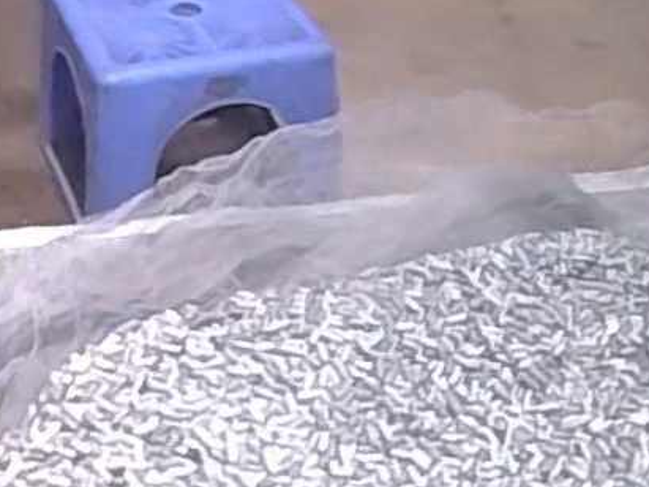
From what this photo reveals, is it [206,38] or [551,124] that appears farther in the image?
[206,38]

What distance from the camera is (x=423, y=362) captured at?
705 mm

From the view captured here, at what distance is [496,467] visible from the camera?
690mm

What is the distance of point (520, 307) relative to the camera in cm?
78.4

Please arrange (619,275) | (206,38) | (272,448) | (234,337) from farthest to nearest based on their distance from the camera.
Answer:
(206,38), (619,275), (234,337), (272,448)

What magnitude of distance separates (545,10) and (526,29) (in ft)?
0.137

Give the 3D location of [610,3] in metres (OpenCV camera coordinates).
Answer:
(0.394, -0.330, 1.479)

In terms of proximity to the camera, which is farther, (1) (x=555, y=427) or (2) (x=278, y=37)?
(2) (x=278, y=37)

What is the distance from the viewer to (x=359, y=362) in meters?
0.680

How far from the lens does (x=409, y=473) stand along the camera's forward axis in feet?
2.154

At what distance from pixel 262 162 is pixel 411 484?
29.7 centimetres

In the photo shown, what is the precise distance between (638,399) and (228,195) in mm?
347

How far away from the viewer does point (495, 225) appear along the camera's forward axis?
88.7 centimetres

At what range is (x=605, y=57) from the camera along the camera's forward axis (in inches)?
58.61

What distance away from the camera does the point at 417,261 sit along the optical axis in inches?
31.79

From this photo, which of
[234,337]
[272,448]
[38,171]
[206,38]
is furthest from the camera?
[38,171]

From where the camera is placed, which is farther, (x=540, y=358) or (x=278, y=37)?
(x=278, y=37)

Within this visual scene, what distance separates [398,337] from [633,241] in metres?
0.278

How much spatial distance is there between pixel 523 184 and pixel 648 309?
0.478 feet

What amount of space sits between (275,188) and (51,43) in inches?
11.16

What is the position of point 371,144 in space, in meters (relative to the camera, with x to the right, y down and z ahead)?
(0.039, -0.081, 0.897)

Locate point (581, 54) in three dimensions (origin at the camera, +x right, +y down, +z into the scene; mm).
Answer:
(357, -262, 1493)

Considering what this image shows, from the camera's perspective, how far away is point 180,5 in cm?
100.4
